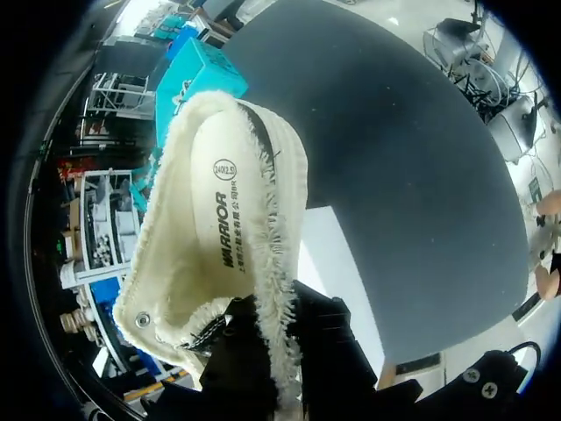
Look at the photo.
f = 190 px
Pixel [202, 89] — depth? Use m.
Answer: It's roughly 0.35 m from the lens.
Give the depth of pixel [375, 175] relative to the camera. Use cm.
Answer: 28 cm.
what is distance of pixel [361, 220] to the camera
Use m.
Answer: Approximately 0.31 m.
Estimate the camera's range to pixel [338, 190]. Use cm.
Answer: Depth: 32 cm.
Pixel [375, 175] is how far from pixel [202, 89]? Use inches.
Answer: Just about 17 in.
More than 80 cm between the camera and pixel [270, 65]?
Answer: no
